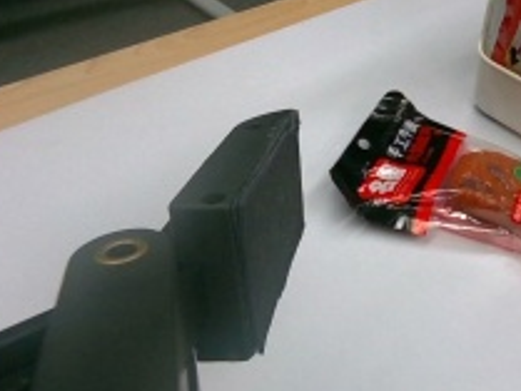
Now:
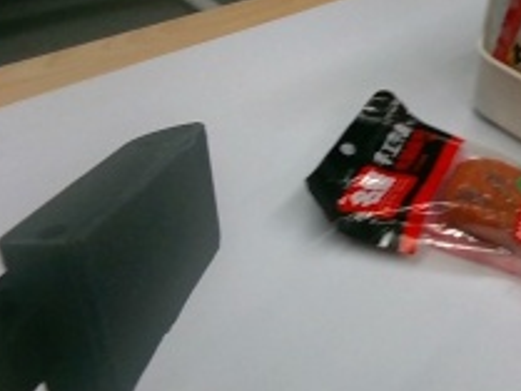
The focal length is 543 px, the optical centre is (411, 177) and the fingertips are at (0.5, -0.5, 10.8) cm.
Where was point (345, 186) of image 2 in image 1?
[363, 176]
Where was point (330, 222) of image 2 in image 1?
[351, 208]
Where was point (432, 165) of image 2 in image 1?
[439, 157]
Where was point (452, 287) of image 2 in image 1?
[459, 263]
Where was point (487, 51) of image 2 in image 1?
[486, 53]
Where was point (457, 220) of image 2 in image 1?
[461, 204]
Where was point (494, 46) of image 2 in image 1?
[492, 49]
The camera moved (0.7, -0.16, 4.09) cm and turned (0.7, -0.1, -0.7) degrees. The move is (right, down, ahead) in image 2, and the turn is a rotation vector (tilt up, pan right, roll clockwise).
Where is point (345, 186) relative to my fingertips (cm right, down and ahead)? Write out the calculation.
Same point in image 1: (363, 176)
Lens distortion: small
With the camera's turn undone = (363, 176) rotated by (-0.7, 0.1, 0.7) degrees = (364, 182)
Parallax in x = 364 - 345 = 19 px
Pixels from centre = 364 - 411 = -47 px
Depth = (focal length · move right - pixels from centre · move ahead) / parallax = (543 · 0.7 - (-47) · 4.09) / 19 = (380.1 - (-192.23)) / 19 = 572.33 / 19 = 30.1 cm
Right of the camera = (x - centre x) · depth / focal length = (345 - 411) · 30.1 / 543 = -3.7 cm
Down from the camera = (y - centre y) · depth / focal length = (186 - 177) · 30.1 / 543 = 0.5 cm
Offset = (right, down, depth) - fingertips = (-3.7, 0.5, 30.1) - (0.5, -0.5, 10.8) = (-4.2, 1.0, 19.3) cm
Between the fingers? no
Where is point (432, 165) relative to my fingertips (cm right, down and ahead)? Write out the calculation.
Same point in image 1: (439, 157)
Lens distortion: small
With the camera's turn undone = (439, 157) rotated by (-0.7, 0.1, 0.7) degrees = (440, 164)
Parallax in x = 440 - 432 = 8 px, too small to triangulate
Depth ≈ 31.6 cm
Right of the camera = (x - centre x) · depth / focal length = (432 - 411) · 31.6 / 543 = 1.2 cm
Down from the camera = (y - centre y) · depth / focal length = (165 - 177) · 31.6 / 543 = -0.7 cm
Offset = (right, down, depth) - fingertips = (1.2, -0.7, 31.6) - (0.5, -0.5, 10.8) = (0.7, -0.2, 20.8) cm
Between the fingers? no
